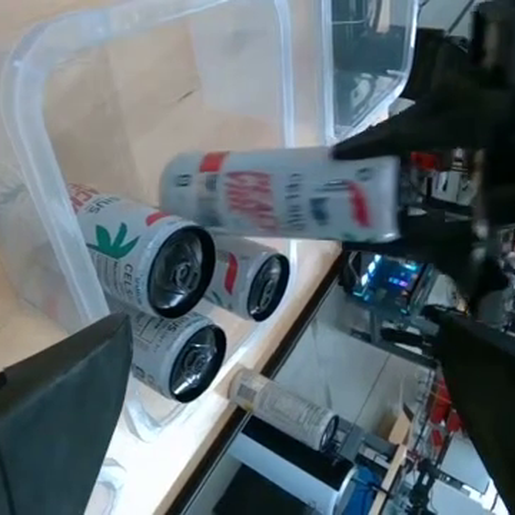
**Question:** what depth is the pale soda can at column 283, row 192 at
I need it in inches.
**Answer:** About 10.9 inches.

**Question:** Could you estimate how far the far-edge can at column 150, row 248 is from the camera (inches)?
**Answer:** About 9.1 inches.

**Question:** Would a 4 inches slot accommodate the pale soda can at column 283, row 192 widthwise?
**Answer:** Yes.

